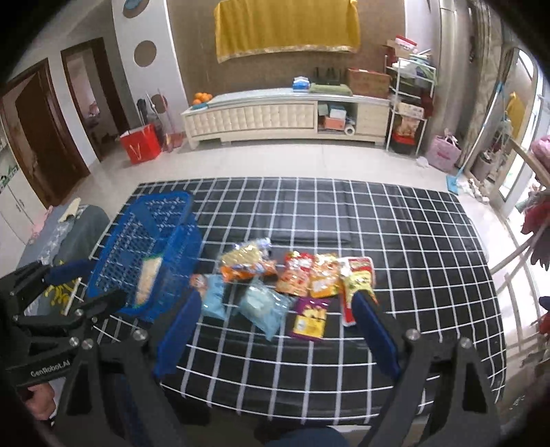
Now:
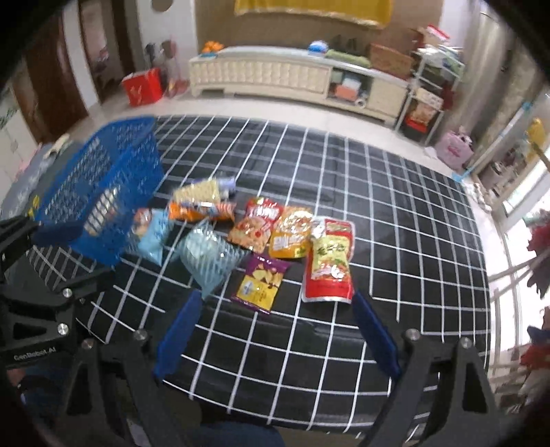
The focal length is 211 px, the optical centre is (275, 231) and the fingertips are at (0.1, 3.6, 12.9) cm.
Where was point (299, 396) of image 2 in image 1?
[356, 396]
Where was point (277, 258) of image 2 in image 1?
[319, 297]
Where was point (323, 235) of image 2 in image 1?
[350, 273]
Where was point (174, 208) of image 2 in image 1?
[226, 271]
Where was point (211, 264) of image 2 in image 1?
[271, 312]
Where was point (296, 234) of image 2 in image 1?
[329, 276]
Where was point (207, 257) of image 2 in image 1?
[266, 307]
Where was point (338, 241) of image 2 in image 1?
[362, 276]
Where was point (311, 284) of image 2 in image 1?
[348, 312]
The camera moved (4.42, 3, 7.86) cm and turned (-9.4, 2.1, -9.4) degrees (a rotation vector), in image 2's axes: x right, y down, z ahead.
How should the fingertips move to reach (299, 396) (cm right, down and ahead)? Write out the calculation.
In image 1: (356, 396)
Lens distortion: too large to triangulate
Depth ≈ 19.5 cm
Right of the camera ≈ 2.9 cm
Down from the camera ≈ 19.8 cm
From the fingertips = (right, down, depth) − fingertips = (2.9, 19.8, 19.5) − (0.1, 3.6, 12.9) = (2.8, 16.2, 6.6) cm
If I closed now, would that point be between the fingertips? no
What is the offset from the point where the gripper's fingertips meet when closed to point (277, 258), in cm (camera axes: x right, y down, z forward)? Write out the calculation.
In image 1: (319, 297)
Lens distortion: too large to triangulate
Depth ≈ 28.9 cm
Right of the camera = (x − centre x) × depth / focal length = (277 − 275) × 28.9 / 211 = 0.3 cm
Down from the camera = (y − centre y) × depth / focal length = (258 − 231) × 28.9 / 211 = 3.7 cm
From the fingertips = (right, down, depth) − fingertips = (0.3, 3.7, 28.9) − (0.1, 3.6, 12.9) = (0.2, 0.1, 16.0) cm
If I closed now, would that point be between the fingertips? no
